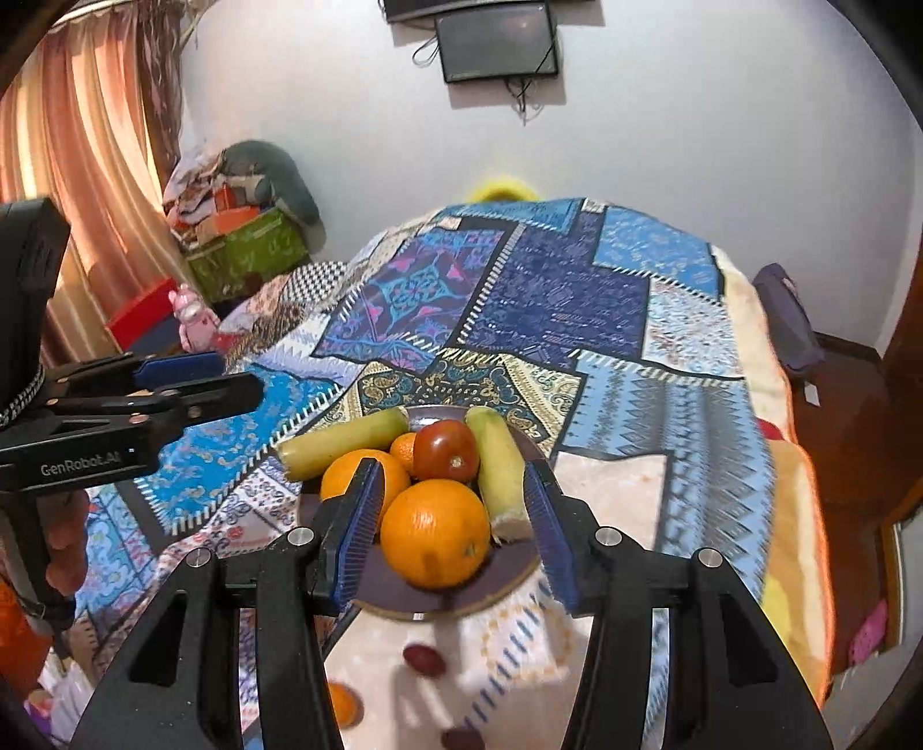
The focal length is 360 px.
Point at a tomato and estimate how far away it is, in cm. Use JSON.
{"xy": [443, 446], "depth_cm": 23.3}
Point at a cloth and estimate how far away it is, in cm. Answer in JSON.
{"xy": [629, 389], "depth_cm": 32.3}
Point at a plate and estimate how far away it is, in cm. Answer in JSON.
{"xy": [386, 592], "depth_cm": 19.8}
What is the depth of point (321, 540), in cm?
7.6
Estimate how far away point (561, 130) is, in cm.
98.0
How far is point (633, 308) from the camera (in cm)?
38.1
